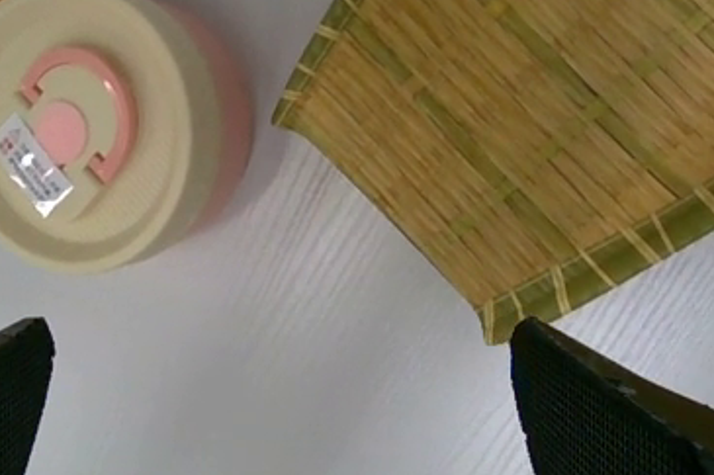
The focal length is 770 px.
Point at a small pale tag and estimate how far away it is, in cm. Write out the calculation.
Pixel: (28, 163)
Endpoints: (1, 128), (59, 204)
Size in pixels = √((59 − 1)² + (204 − 128)²) = 96 px
Actual size ≈ 4.0 cm
Distance from the camera = focal length × actual size / size in pixels = 770 × 4.0 / 96 = 32.1 cm
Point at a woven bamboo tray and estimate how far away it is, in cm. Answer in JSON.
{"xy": [628, 4], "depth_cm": 28.0}
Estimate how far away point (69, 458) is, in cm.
40.4
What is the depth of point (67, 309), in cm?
39.0
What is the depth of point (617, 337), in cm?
30.5
